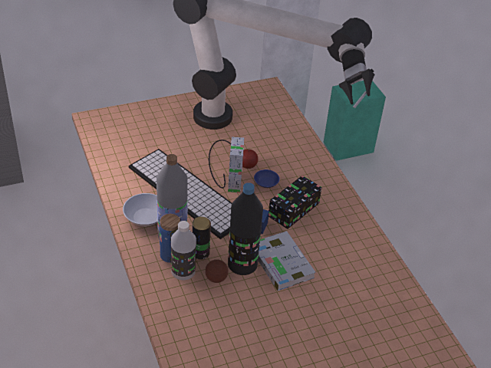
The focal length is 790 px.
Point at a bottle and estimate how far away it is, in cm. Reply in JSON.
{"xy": [245, 231], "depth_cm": 216.0}
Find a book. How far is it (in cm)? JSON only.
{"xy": [284, 261], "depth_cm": 229.6}
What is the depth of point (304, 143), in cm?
273.6
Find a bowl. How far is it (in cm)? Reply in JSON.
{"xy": [266, 178], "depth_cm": 258.8}
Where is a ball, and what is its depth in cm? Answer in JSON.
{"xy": [216, 271], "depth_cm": 221.2}
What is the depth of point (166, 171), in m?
2.185
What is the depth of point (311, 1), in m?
3.632
